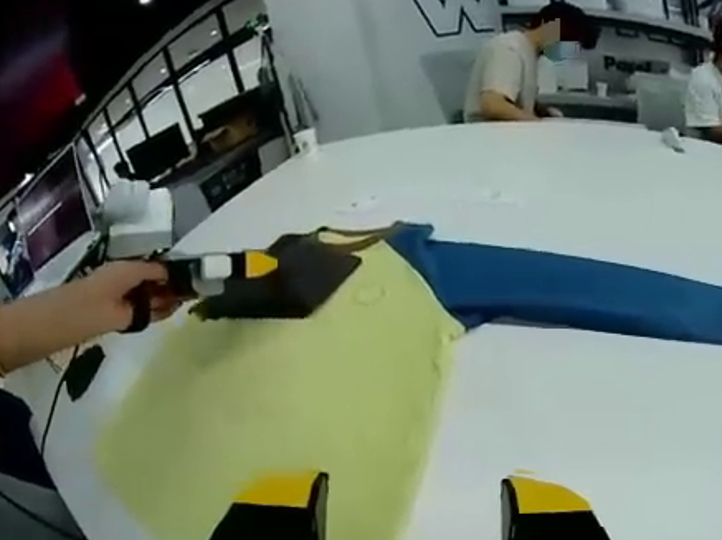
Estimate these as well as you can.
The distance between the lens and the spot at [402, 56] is 233.9 cm.
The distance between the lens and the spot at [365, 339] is 30.8 cm.
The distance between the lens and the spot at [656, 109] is 111.5 cm.
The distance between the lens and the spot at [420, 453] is 20.3 cm.
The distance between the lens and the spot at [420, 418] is 22.5 cm.
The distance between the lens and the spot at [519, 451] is 18.2 cm.
